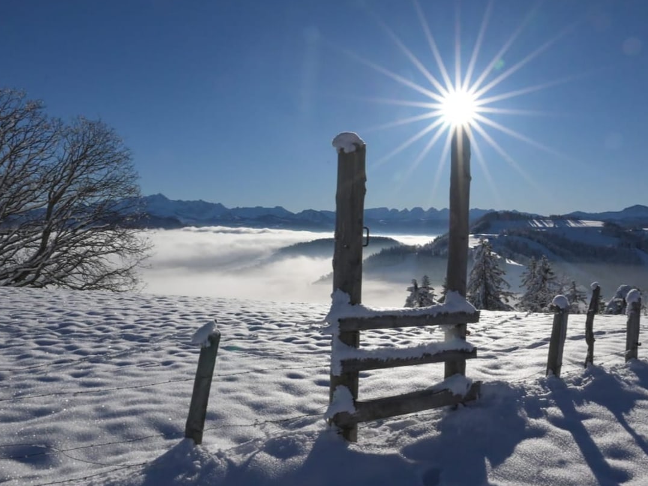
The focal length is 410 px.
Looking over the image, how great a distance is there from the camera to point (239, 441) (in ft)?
14.9

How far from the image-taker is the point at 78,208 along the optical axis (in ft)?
63.3

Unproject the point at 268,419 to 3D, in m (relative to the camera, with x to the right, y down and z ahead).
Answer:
(-0.66, 2.16, 5.12)

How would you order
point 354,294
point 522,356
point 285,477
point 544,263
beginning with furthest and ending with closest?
point 544,263 → point 522,356 → point 354,294 → point 285,477

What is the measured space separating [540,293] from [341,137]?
115ft

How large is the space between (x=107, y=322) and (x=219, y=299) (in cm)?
582

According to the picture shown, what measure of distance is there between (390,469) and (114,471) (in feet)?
7.55

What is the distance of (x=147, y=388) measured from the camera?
5.99 meters

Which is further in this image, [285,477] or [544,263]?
[544,263]

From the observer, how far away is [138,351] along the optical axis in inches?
312

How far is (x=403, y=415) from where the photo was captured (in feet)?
15.7

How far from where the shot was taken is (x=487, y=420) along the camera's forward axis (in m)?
4.48

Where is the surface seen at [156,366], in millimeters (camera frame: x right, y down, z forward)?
(-2805, 2071, 7131)

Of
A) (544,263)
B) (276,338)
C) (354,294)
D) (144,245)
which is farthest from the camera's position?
(544,263)

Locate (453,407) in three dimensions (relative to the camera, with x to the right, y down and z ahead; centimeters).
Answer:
(153, 193, 478)

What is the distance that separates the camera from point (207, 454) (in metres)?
3.59

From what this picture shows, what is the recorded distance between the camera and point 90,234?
1953 cm

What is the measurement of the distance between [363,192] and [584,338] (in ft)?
25.8

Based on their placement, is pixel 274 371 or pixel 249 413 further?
pixel 274 371

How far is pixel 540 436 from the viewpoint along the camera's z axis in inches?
168

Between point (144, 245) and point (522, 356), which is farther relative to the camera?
point (144, 245)

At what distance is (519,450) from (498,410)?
2.39 ft

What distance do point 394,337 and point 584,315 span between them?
29.8 ft
